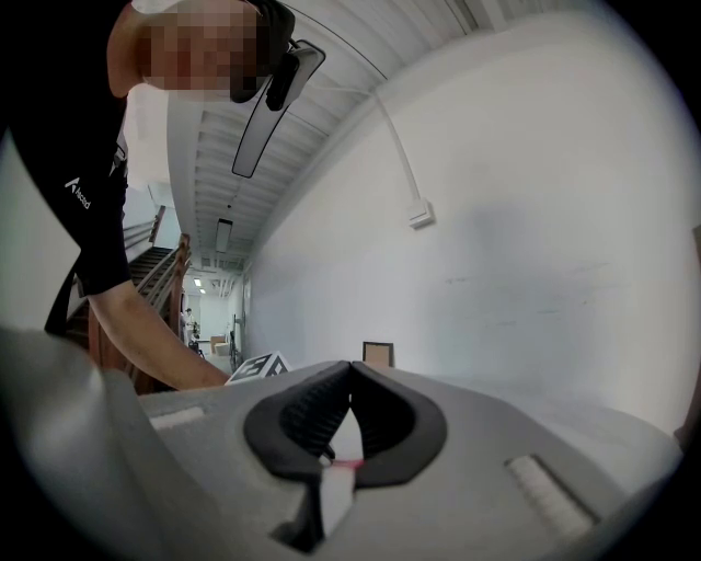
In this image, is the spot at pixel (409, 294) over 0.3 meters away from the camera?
Yes

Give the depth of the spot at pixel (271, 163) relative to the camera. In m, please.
The camera is 1.508 meters from the spot at pixel (271, 163).

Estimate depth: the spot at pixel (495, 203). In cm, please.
I'd estimate 39.7 centimeters.

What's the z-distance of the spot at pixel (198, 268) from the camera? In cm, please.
About 346.4 centimeters from the camera.

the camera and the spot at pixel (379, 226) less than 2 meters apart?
Yes

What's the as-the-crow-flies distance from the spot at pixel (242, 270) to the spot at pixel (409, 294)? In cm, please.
442.2 centimeters or so.

